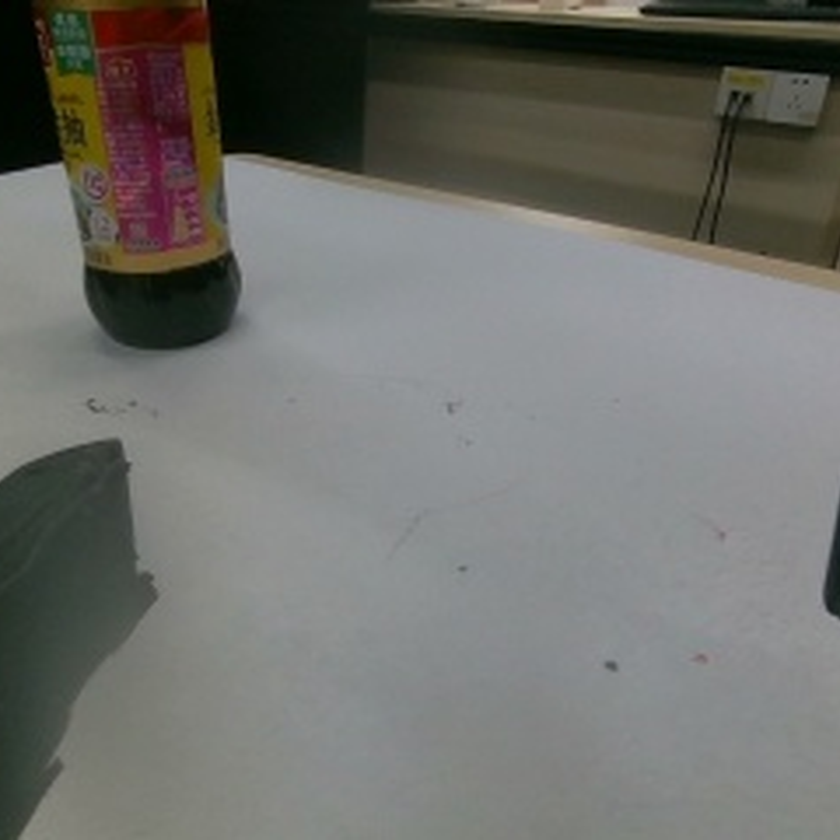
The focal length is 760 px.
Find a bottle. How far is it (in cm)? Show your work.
Pixel: (141, 166)
Opposite edges: (73, 178), (222, 161)
Size in pixels = √((222 - 73)² + (178 - 161)²) = 150 px
Actual size ≈ 5.6 cm
Distance from the camera = focal length × actual size / size in pixels = 760 × 5.6 / 150 = 28.4 cm
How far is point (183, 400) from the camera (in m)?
0.284
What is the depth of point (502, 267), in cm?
41.7
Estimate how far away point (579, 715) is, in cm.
16.7
